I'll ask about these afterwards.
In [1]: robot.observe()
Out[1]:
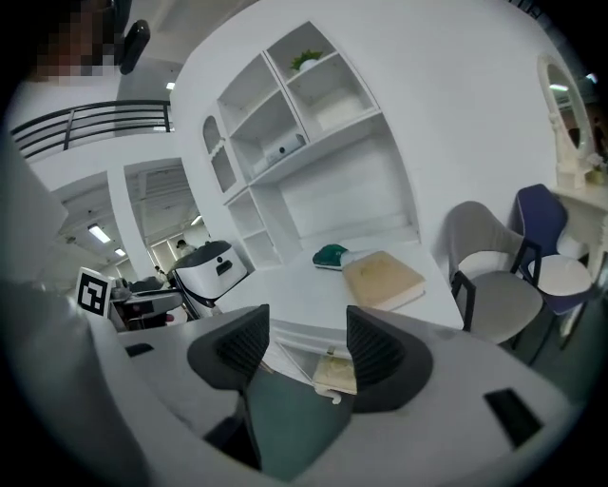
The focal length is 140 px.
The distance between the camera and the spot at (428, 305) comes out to twenty-five centimetres.
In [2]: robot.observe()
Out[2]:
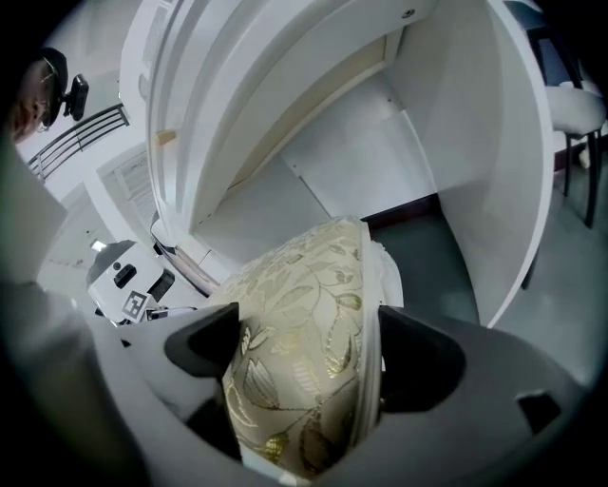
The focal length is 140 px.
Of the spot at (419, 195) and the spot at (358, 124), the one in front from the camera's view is the spot at (358, 124).
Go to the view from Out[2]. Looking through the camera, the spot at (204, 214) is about thirty-two centimetres away.
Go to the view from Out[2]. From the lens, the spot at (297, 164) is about sixty-nine centimetres away.
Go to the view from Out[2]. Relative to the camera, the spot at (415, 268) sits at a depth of fifty-two centimetres.
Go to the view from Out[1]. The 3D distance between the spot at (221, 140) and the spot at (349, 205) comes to eighty-six centimetres.
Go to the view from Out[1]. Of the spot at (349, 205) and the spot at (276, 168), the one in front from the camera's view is the spot at (276, 168).
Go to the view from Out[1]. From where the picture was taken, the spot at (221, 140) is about sixty-eight centimetres away.
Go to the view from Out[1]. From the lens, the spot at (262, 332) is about nine centimetres away.
